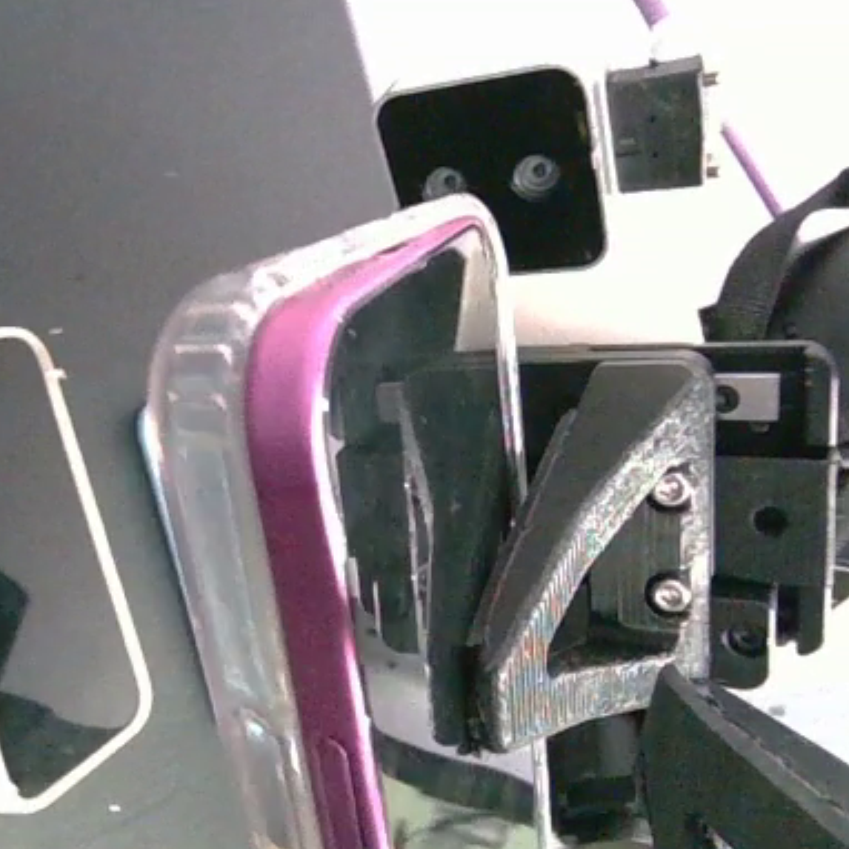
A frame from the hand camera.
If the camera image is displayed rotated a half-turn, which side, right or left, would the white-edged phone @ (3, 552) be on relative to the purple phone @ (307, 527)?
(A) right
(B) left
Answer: A
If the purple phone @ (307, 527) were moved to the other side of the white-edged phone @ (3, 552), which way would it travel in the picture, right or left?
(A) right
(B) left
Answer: B
